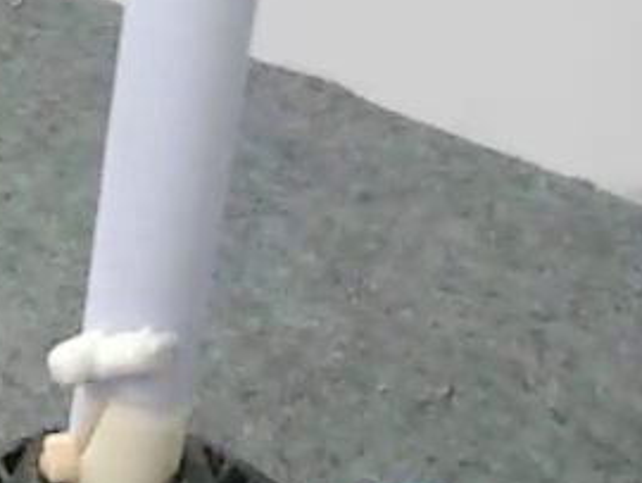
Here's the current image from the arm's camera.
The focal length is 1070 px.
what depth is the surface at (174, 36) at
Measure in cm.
roughly 10.4 centimetres
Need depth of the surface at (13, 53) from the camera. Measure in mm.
roughly 469 millimetres
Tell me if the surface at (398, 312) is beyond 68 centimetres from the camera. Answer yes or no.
no
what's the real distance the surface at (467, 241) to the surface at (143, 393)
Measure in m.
roughly 0.328 metres
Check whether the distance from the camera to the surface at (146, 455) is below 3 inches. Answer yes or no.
no
